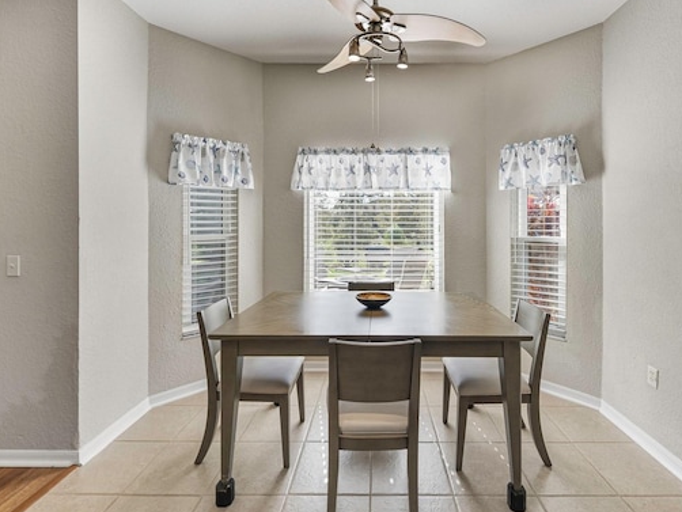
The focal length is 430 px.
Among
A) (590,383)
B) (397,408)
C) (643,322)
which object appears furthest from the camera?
(590,383)

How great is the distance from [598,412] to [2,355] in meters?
3.69

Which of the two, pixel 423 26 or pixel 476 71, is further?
pixel 476 71

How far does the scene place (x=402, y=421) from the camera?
6.00 ft

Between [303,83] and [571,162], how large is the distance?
231cm

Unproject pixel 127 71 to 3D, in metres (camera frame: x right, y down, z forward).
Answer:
(-1.40, -1.22, 2.90)

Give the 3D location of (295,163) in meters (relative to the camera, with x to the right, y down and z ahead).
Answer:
(-0.39, -0.82, 3.78)

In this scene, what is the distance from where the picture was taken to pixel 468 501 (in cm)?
203

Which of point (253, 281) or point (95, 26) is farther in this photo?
point (253, 281)

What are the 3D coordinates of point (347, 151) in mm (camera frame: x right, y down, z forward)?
(62, -911, 3694)

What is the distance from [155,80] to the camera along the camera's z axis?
3.18m

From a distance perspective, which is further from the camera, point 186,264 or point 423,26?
point 186,264

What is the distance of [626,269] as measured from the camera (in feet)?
8.59

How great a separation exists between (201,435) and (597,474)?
2276mm

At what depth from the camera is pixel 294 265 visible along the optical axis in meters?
3.87

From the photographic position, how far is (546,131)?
10.4ft

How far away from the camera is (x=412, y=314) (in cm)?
235

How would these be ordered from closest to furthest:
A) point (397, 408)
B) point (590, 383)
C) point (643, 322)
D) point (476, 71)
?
point (397, 408)
point (643, 322)
point (590, 383)
point (476, 71)

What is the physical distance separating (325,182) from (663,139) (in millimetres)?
2441

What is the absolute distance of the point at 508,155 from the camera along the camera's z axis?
130 inches

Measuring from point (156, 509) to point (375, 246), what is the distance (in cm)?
244

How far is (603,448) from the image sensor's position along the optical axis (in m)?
2.43

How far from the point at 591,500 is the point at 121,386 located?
9.05ft
